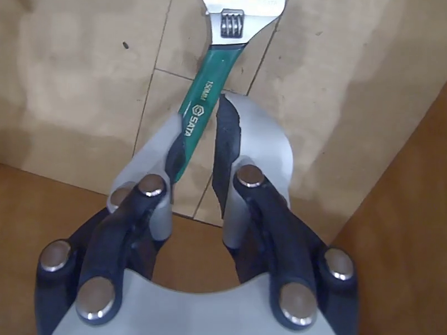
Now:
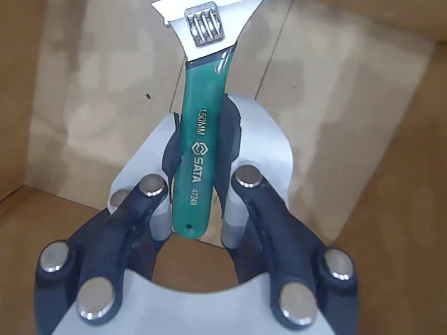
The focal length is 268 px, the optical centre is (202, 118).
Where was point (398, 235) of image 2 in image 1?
[435, 218]
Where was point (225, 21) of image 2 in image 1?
moved
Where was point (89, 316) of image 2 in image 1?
on the gripper
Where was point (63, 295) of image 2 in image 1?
on the gripper
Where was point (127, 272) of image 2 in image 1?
on the gripper
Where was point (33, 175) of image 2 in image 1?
out of view
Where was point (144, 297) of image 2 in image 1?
on the gripper
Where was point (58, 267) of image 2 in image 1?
on the gripper
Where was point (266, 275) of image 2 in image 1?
on the gripper
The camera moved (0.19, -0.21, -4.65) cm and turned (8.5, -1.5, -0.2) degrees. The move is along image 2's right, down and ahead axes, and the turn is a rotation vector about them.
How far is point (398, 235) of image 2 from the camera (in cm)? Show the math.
Match in image 1: (435, 218)
Lens distortion: too large to triangulate
Depth ≈ 17.8 cm
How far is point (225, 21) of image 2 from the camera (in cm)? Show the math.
Match in image 1: it moved, so can't triangulate
Depth ≈ 9.8 cm
